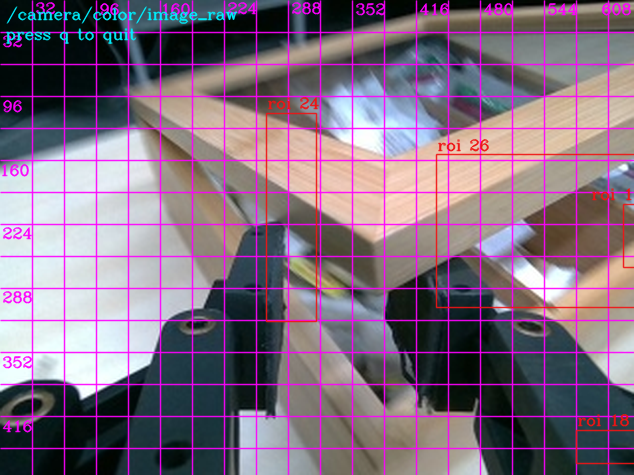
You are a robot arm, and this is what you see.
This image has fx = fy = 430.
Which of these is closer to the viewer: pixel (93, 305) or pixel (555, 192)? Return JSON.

{"value": "pixel (555, 192)"}

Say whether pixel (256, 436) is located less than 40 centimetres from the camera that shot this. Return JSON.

{"value": true}

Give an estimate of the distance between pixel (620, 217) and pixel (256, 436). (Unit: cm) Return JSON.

{"value_cm": 18.5}

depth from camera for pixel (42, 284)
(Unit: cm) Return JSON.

{"value_cm": 25.2}

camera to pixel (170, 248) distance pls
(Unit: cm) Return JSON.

{"value_cm": 27.2}

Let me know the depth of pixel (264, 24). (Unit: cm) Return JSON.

{"value_cm": 227.2}

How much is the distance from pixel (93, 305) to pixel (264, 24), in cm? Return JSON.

{"value_cm": 235.2}

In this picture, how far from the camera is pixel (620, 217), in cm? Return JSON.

{"value_cm": 18.9}

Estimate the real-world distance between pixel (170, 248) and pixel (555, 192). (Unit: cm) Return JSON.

{"value_cm": 22.8}

